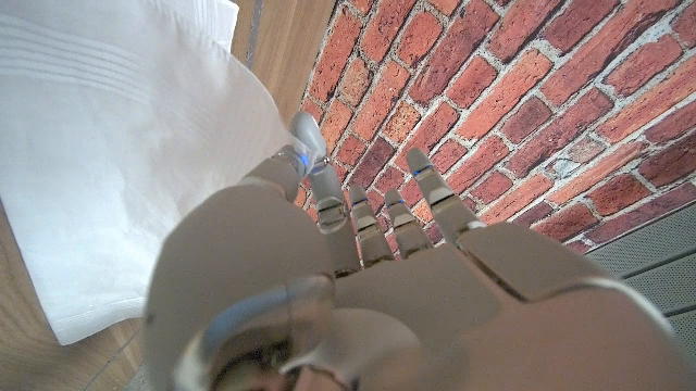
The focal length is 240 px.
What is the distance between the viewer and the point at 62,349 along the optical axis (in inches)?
12.33

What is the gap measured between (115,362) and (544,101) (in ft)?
3.16

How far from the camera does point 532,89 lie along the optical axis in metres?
0.47

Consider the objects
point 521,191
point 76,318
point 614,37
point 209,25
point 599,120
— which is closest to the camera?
point 209,25

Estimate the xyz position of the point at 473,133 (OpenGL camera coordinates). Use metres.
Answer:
(0.293, 0.141, -0.540)

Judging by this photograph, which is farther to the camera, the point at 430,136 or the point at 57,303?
the point at 430,136

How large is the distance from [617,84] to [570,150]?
12.3 centimetres

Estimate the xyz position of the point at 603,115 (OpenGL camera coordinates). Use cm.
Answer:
(49.7, 15.1, -46.2)

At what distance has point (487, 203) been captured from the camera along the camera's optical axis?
628 millimetres

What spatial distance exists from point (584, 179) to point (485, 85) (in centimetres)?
31.1

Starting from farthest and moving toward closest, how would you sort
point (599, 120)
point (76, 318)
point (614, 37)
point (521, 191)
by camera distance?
point (521, 191), point (599, 120), point (614, 37), point (76, 318)

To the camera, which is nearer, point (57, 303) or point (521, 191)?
point (57, 303)

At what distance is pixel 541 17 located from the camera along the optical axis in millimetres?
411

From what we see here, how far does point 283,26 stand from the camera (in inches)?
14.50

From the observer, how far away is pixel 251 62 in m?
0.34

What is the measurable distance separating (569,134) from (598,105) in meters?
0.06

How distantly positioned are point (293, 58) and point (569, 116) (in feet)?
1.80

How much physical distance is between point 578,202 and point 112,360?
41.01 inches

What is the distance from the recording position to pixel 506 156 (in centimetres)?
55.0

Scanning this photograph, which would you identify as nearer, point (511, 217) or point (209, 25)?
point (209, 25)

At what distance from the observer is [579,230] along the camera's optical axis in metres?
0.59

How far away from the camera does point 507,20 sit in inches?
16.68

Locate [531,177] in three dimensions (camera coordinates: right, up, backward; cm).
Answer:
(43.8, 5.1, -56.2)
